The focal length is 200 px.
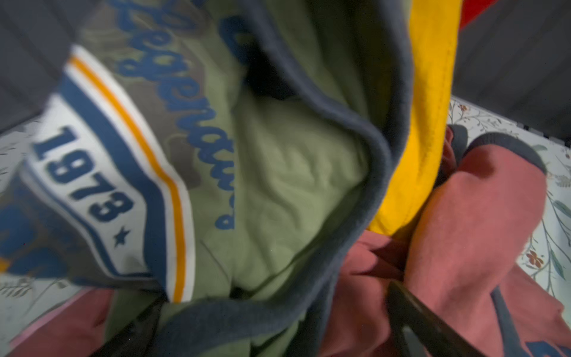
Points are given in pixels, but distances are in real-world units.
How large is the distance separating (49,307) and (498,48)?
0.659 m

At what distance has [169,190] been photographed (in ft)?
0.262

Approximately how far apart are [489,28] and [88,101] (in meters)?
0.529

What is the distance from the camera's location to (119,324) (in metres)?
0.095

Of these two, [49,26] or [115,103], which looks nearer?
[115,103]

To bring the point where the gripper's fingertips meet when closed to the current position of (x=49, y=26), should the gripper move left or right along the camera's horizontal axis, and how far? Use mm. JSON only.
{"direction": "left", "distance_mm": 352}

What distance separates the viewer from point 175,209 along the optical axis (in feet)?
0.260

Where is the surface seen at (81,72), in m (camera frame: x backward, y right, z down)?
(-0.065, -0.067, -0.033)

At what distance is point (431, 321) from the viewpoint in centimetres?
6.7

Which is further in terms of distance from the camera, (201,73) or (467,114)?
(467,114)

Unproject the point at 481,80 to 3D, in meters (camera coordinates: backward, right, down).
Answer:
(-0.381, 0.373, -0.175)

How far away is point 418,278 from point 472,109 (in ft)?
1.257

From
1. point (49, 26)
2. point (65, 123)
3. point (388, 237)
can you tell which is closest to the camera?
point (65, 123)

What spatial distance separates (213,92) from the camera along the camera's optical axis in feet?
0.266

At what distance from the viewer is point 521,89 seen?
35.5 cm

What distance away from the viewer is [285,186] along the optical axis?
8.4cm

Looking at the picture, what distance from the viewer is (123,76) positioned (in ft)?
0.229

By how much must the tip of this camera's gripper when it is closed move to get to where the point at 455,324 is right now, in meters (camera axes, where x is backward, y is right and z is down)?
(-0.006, 0.086, 0.017)

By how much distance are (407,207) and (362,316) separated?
65 millimetres

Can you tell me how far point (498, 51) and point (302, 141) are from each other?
48.0cm

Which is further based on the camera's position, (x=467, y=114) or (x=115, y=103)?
(x=467, y=114)

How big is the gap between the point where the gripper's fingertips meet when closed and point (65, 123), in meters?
0.103

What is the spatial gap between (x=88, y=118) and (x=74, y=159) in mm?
15

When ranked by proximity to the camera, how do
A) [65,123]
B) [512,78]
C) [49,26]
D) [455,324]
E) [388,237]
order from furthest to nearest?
1. [512,78]
2. [49,26]
3. [388,237]
4. [455,324]
5. [65,123]

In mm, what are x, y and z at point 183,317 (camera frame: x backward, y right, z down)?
(-73, -37, 47)

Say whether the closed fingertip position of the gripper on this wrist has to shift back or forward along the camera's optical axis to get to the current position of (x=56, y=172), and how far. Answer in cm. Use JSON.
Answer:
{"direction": "back", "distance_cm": 2.5}

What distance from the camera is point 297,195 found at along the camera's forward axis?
0.280ft
